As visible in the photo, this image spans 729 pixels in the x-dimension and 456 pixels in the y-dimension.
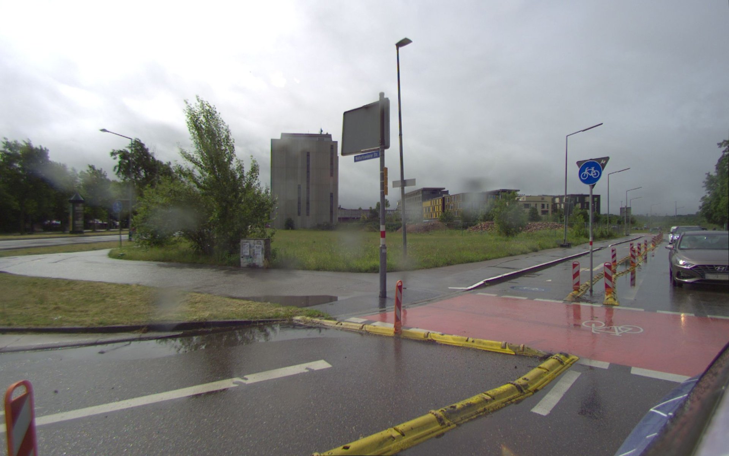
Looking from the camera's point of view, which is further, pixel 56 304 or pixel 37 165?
pixel 37 165

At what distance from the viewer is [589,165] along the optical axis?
9.62 metres

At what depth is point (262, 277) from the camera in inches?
447

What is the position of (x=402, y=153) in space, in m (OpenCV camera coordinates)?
(1.60, -2.55, 14.16)

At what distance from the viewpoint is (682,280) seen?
9633 millimetres

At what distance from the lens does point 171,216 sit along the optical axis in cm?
1615

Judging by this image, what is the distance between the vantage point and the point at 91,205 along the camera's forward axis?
248 ft

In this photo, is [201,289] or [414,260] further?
[414,260]

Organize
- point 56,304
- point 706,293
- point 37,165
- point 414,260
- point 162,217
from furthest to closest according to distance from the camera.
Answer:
point 37,165 → point 162,217 → point 414,260 → point 706,293 → point 56,304

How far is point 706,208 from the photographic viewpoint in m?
74.0

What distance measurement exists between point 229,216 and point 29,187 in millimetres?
63776

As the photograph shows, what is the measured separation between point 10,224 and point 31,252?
60.4 meters

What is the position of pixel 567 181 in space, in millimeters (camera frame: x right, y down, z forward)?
(15970, -3075, 28895)

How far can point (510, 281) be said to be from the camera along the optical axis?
438 inches

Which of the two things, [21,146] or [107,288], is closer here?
[107,288]

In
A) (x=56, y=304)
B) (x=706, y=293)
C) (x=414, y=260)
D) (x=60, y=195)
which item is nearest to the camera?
(x=56, y=304)

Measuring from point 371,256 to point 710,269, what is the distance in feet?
34.0

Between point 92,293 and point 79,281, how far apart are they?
85.6 inches

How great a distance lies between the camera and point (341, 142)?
9508mm

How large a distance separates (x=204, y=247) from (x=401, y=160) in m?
9.57

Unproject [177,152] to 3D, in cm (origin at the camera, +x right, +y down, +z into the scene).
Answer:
(-707, -263, 1463)

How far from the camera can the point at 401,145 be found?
46.9 feet

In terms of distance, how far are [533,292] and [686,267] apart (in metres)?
4.15
